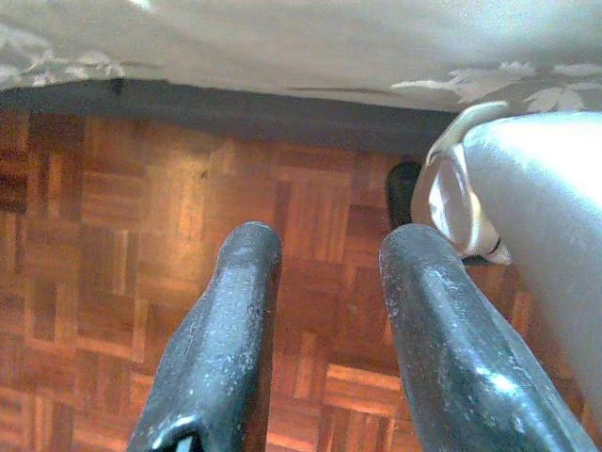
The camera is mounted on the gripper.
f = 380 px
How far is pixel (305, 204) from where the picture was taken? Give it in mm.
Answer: 648 millimeters
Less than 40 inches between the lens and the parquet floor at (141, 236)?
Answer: yep
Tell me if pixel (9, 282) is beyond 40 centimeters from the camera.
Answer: yep
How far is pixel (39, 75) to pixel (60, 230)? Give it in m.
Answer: 0.47 meters
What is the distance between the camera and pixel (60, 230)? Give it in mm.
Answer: 741 millimeters
